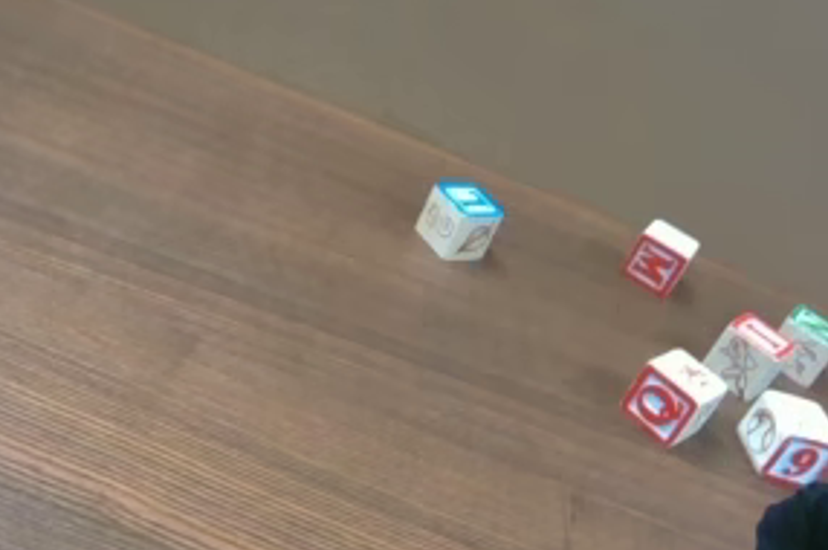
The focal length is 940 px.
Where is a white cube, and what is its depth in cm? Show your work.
Pixel: (461, 215)
Opposite edges: (441, 256), (476, 186)
Apparent span = √((476 − 441)² + (256 − 186)²) = 78 px
True span ≈ 4.2 cm
Depth = focal length × true span / apparent span = 940 × 4.2 / 78 = 50.6 cm
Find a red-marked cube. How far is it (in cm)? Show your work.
Pixel: (673, 398)
Opposite edges: (645, 431), (698, 366)
Apparent span = √((698 − 645)² + (431 − 366)²) = 84 px
True span ≈ 3.9 cm
Depth = focal length × true span / apparent span = 940 × 3.9 / 84 = 43.6 cm
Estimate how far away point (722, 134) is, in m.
0.60
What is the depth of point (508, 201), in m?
0.60
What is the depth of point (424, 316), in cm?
45.4
